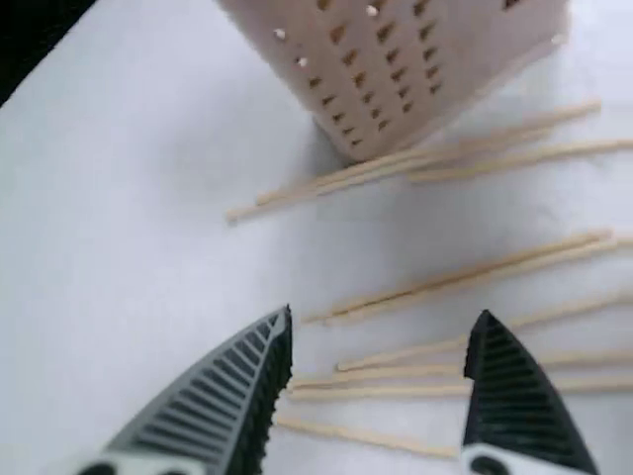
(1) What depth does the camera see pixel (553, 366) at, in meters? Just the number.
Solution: 0.210
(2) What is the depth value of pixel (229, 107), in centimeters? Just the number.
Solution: 31.0
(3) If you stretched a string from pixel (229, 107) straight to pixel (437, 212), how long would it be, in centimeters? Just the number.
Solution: 16.3
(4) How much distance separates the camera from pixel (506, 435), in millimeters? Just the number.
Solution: 80
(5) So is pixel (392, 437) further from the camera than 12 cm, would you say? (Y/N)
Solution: Y
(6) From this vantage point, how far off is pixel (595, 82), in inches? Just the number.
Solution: 8.7
